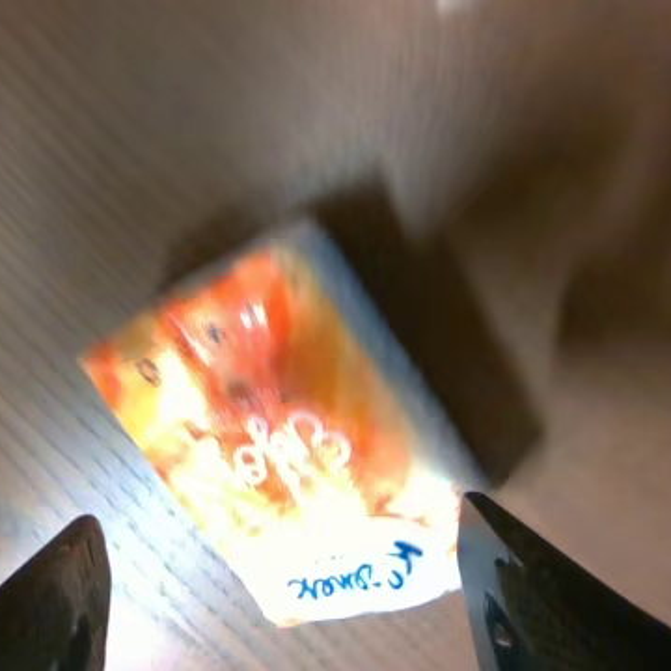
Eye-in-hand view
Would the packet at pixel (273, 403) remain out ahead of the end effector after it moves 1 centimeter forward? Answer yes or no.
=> yes
